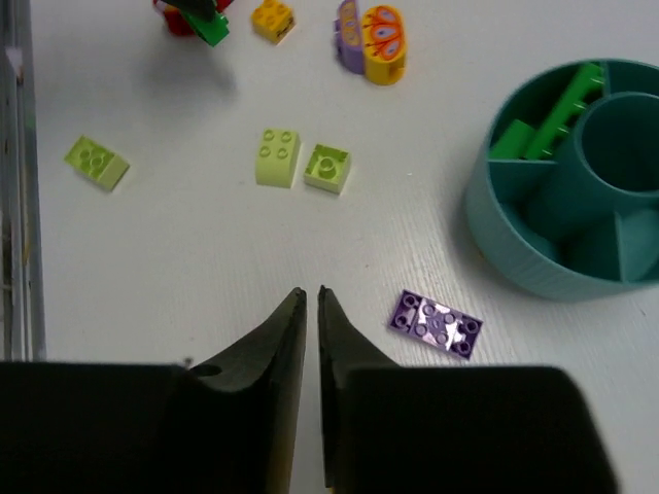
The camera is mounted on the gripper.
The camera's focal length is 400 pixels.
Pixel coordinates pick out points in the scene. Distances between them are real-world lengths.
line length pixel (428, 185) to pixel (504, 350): 147 mm.
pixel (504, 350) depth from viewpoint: 307 mm.
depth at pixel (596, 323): 303 mm.
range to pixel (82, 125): 412 mm.
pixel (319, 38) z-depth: 402 mm.
